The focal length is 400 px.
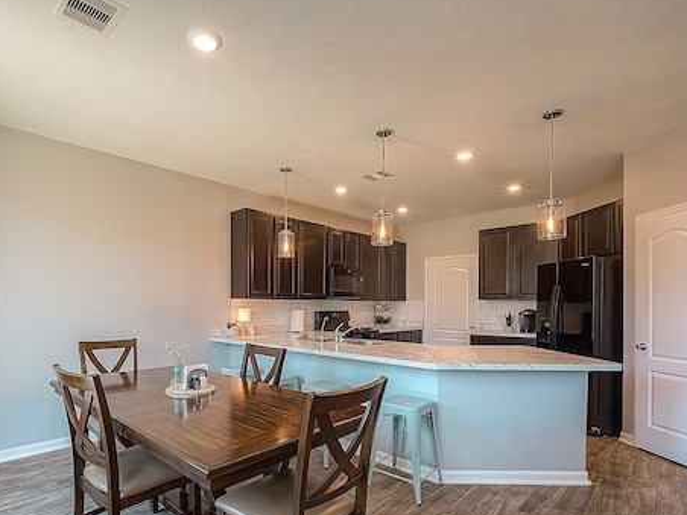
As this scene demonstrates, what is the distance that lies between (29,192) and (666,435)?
5.67 meters

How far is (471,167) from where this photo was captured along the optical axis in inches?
174

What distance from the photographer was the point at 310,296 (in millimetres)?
5326

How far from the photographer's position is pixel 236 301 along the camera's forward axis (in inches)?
185

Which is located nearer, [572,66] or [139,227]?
[572,66]

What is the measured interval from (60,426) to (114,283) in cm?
133

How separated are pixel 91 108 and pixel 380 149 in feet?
7.87

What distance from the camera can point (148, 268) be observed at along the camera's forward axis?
150 inches

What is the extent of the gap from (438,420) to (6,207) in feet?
12.3

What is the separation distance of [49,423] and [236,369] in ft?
5.51

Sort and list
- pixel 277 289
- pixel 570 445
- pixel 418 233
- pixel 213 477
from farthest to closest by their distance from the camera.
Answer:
1. pixel 418 233
2. pixel 277 289
3. pixel 570 445
4. pixel 213 477

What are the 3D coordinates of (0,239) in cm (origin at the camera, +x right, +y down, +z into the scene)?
(-275, -15, 283)

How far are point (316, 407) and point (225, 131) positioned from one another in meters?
2.58

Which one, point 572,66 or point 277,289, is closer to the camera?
point 572,66

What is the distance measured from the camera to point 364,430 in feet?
5.35

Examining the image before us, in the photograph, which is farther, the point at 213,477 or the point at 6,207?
the point at 6,207

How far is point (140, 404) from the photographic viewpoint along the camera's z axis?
1.96 m

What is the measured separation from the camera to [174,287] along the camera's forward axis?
158 inches

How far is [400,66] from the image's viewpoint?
2461 mm

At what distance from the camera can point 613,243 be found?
4559 mm

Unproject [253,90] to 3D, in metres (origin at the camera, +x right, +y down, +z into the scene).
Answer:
(-0.62, -1.10, 2.63)

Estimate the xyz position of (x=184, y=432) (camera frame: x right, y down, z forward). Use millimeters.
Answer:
(-690, 755, 1595)

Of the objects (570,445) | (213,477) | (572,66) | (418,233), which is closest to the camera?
(213,477)
